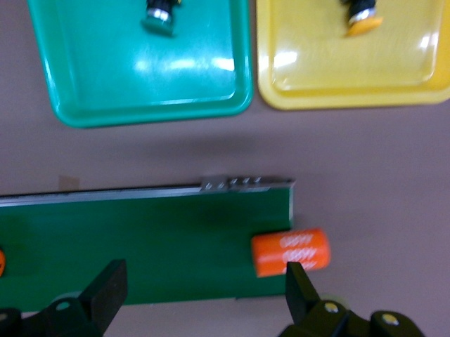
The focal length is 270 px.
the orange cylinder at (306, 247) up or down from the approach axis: down
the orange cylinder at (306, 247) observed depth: 32 cm
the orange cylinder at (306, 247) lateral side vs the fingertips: right
